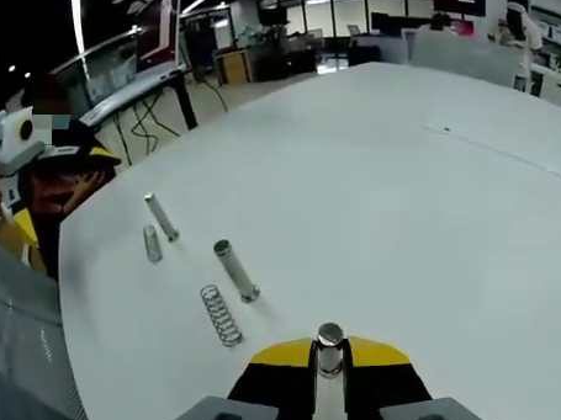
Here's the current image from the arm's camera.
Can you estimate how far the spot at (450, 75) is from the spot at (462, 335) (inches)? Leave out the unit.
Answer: 36.8
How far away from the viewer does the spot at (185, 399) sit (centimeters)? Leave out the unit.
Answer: 13.7
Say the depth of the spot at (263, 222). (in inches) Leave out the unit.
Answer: 10.4
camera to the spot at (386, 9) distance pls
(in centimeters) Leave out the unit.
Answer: 367.4
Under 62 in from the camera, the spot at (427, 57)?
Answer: yep
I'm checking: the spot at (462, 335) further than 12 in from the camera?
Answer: nope
